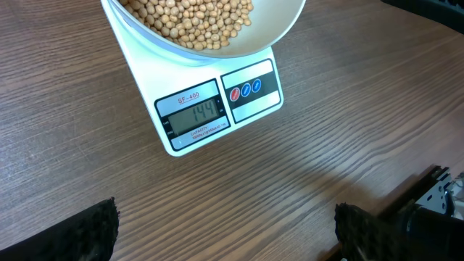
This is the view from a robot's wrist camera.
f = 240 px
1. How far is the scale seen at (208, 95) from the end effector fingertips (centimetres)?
My estimate: 16.6 centimetres.
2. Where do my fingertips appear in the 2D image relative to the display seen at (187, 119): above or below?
In the 2D image, the fingertips are below the display seen at (187, 119).
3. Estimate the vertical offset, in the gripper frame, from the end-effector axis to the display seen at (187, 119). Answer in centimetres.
Move 2.3 centimetres down.
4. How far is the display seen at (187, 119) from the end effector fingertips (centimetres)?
My estimate: 15.7 centimetres.
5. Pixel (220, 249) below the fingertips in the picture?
Yes.
